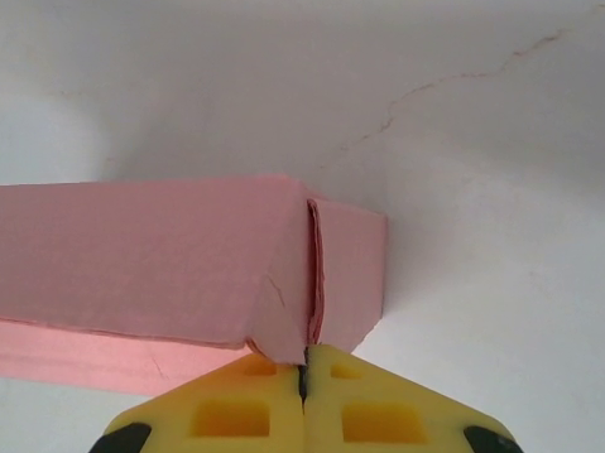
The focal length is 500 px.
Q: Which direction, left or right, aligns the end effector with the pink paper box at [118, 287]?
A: left
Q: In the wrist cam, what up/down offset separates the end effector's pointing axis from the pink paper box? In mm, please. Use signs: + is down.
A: -19
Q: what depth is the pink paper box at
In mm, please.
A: 86
